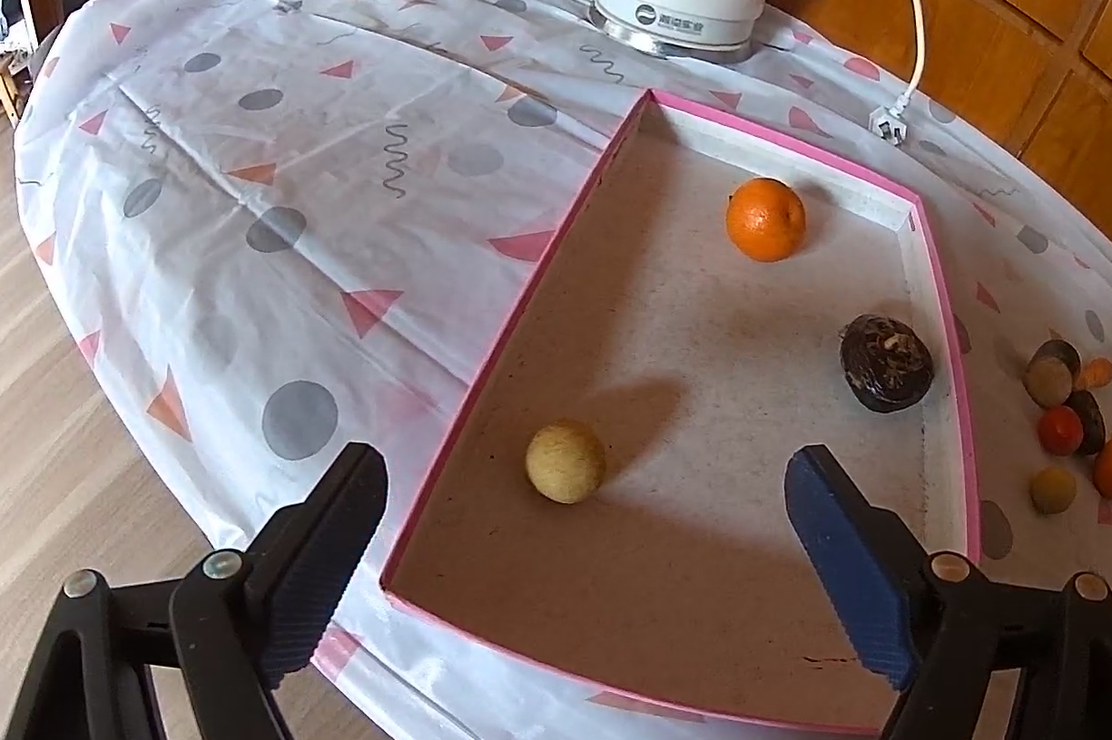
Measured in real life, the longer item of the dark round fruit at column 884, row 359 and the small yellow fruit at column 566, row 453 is the dark round fruit.
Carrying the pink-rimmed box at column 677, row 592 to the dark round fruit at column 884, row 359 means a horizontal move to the right in the frame.
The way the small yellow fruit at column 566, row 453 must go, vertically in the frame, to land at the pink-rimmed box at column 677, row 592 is down.
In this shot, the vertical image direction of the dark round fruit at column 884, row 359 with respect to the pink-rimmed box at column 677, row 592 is up.
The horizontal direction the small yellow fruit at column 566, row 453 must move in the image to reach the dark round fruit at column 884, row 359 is right.
